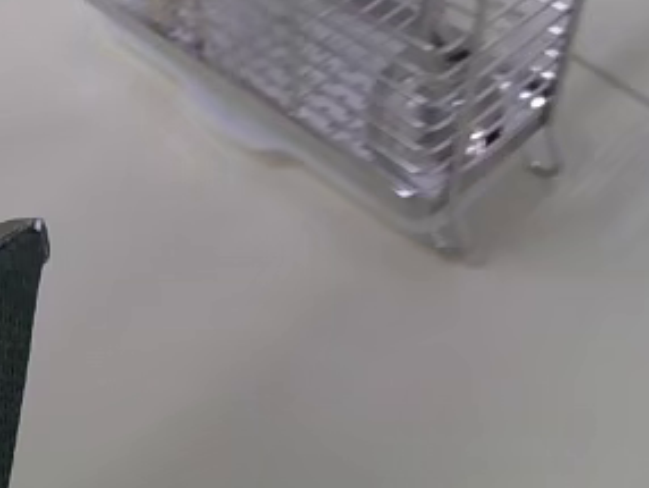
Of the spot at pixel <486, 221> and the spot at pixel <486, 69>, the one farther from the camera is the spot at pixel <486, 221>.
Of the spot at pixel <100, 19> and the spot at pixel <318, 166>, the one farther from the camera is the spot at pixel <100, 19>.
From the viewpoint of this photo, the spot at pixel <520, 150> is 14 inches away.
